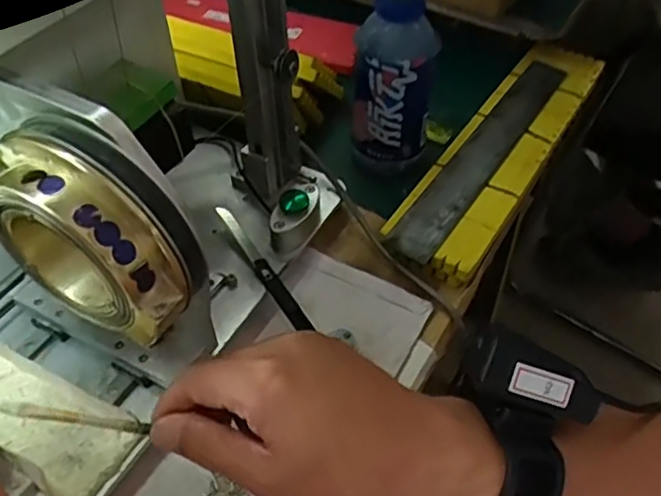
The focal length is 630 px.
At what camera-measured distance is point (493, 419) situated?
32.6 centimetres

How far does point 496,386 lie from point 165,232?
0.181 m

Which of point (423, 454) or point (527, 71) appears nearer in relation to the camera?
point (423, 454)

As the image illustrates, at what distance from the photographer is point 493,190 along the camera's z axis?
0.525m

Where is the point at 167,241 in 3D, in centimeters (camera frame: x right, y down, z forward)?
(-7.7, -0.3, 30.3)

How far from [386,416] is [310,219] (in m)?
0.221

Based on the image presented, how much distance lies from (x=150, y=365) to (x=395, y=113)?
275 millimetres

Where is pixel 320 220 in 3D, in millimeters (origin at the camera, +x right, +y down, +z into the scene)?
(-8, -22, 513)

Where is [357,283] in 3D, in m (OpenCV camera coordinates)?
(0.021, 0.028, 0.487)

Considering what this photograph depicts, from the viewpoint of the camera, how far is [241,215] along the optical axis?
1.702ft

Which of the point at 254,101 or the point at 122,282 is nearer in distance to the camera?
the point at 122,282

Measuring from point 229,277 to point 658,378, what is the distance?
956 mm

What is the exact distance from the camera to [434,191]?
0.521 meters

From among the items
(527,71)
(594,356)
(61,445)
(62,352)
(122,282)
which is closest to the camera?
(122,282)

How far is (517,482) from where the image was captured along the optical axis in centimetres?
30.8

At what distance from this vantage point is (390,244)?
1.607ft

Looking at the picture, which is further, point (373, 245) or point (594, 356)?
point (594, 356)

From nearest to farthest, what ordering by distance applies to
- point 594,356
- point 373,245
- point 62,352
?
point 62,352, point 373,245, point 594,356

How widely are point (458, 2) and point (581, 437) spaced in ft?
1.436

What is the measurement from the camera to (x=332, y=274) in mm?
492

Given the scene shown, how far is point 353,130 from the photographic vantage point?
56.1 centimetres

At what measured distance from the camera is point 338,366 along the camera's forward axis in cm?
32.8

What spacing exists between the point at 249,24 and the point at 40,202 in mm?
200
